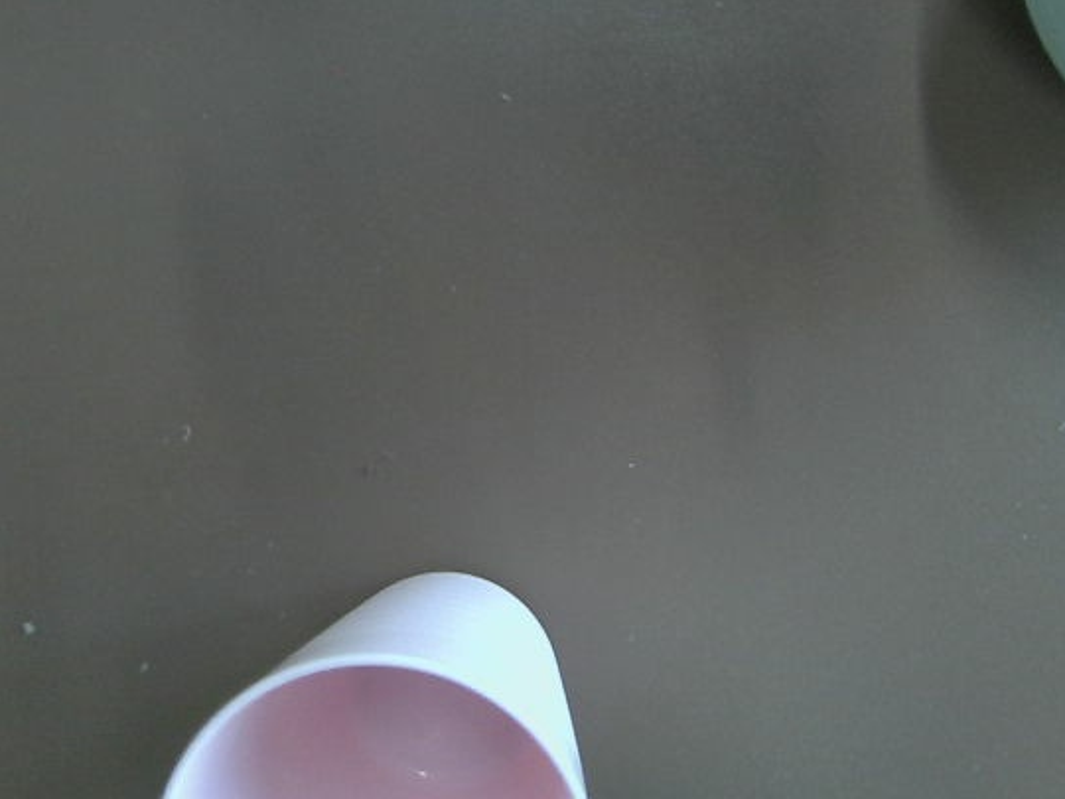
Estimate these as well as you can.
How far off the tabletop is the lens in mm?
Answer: 233mm
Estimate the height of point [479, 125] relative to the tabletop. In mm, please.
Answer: 0mm
